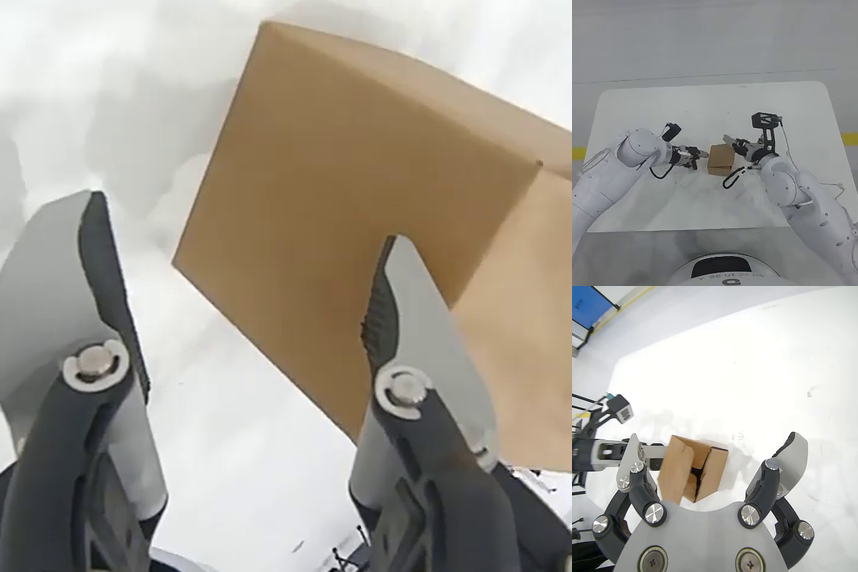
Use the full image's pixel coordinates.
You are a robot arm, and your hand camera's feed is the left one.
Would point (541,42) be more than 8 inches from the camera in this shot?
Yep.

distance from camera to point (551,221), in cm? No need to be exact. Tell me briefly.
From where the picture was taken, point (551,221) is about 12 centimeters away.

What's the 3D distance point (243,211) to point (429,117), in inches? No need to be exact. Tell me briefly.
Point (429,117) lies at a distance from point (243,211) of about 2 inches.

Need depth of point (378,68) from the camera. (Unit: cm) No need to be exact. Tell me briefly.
In this image, the depth of point (378,68) is roughly 14 centimeters.

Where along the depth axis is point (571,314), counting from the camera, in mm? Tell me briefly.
From where the picture was taken, point (571,314) is about 138 millimeters away.

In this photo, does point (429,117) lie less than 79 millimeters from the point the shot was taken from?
Nope.

